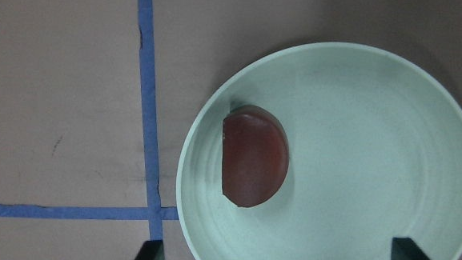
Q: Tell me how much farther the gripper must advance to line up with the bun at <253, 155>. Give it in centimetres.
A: 6.8cm.
